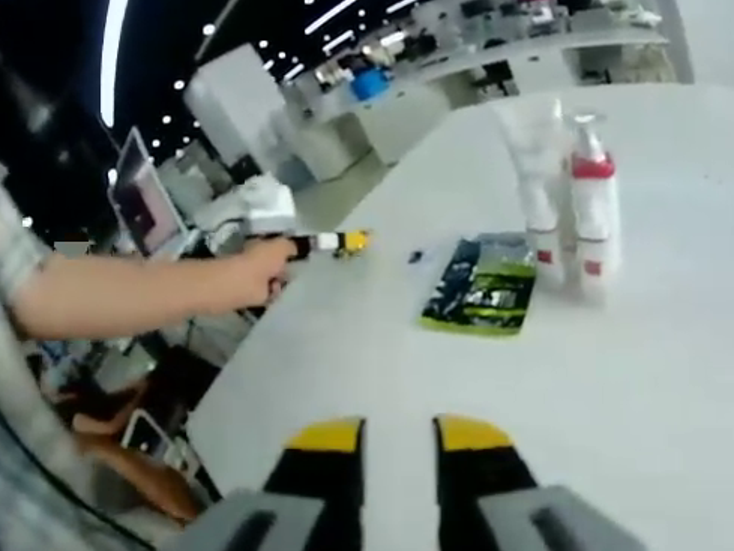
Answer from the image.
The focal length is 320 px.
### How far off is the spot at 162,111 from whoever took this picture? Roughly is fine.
Roughly 3.79 meters.

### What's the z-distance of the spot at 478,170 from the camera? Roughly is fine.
Roughly 0.54 meters.

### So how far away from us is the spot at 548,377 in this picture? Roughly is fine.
Roughly 0.22 meters.

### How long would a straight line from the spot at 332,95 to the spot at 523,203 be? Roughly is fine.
Roughly 3.28 meters.

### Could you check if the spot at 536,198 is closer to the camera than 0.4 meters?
Yes.

